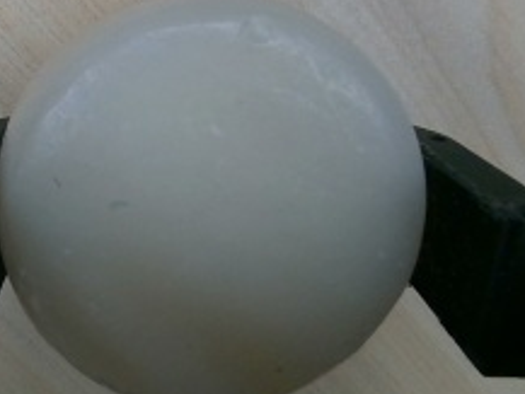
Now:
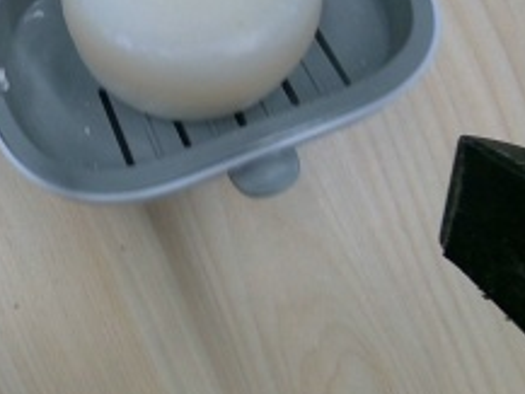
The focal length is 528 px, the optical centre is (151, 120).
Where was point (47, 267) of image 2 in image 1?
out of view
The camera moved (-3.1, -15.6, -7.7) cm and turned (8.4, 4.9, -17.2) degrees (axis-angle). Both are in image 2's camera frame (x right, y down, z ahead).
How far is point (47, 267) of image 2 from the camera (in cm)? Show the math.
In image 1: out of view, so can't triangulate
Depth: about 18.8 cm
